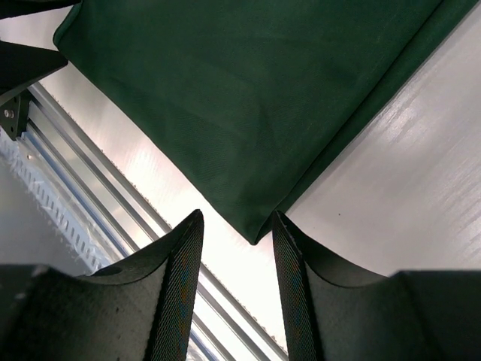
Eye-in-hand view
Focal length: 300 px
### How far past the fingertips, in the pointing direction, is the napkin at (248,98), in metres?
0.07

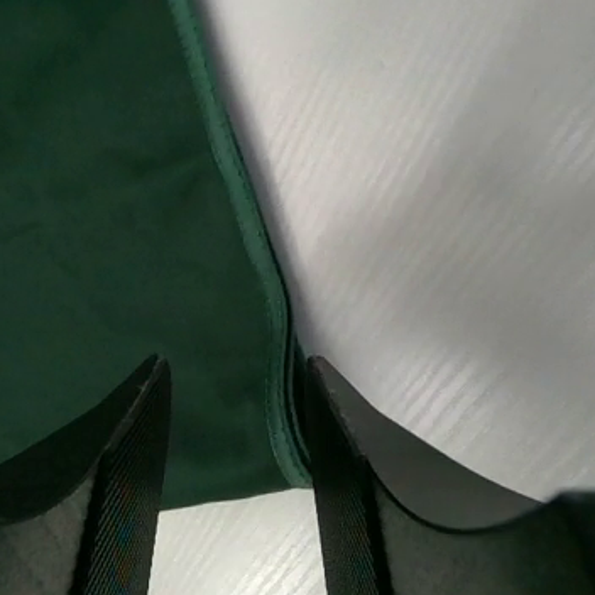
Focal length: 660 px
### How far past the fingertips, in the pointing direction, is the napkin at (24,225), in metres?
0.09

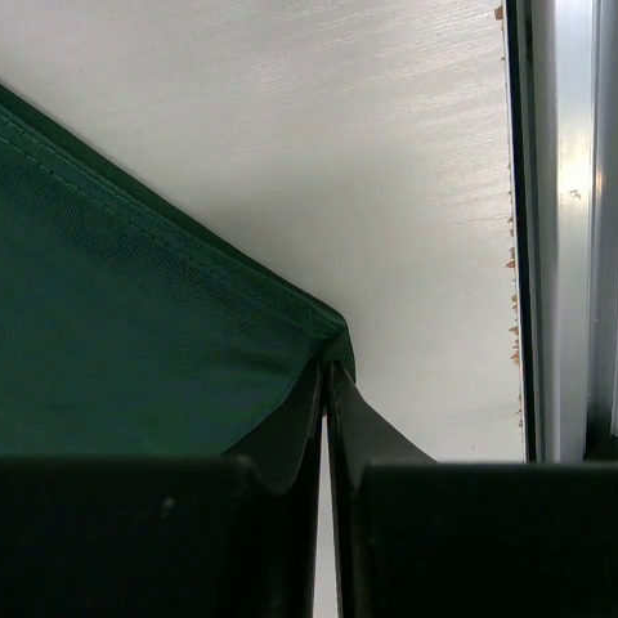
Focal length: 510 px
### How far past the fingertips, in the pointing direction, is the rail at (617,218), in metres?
0.02

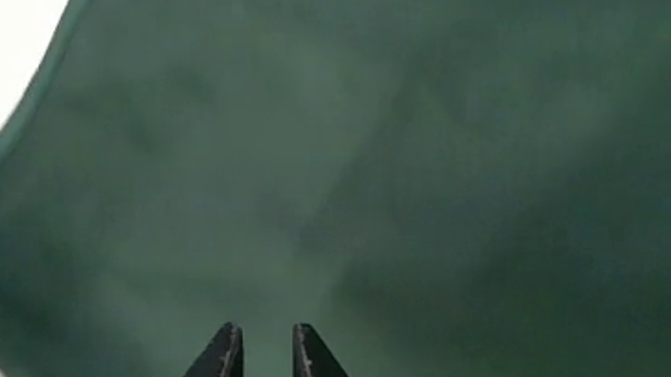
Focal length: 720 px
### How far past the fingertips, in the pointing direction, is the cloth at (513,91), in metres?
0.04

